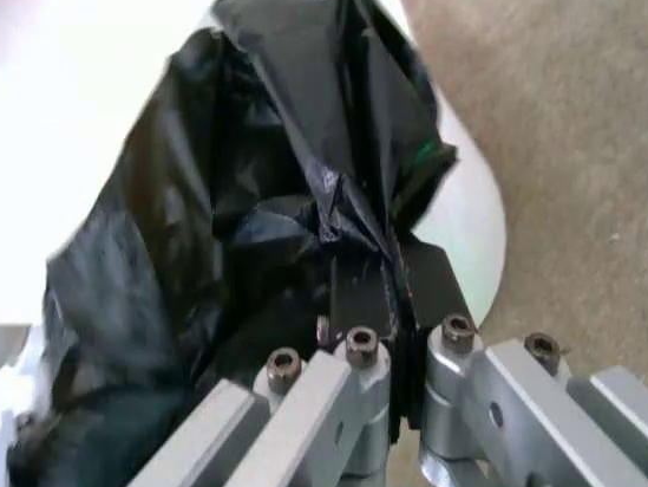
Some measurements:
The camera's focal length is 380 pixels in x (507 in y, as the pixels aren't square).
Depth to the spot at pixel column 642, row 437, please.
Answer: approx. 6.3 centimeters
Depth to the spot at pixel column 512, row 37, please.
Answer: approx. 39.9 centimeters
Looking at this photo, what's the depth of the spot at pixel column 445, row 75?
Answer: approx. 44.7 centimeters
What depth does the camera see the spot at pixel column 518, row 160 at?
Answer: approx. 38.2 centimeters
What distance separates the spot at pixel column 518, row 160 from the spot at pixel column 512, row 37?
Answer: approx. 10.3 centimeters
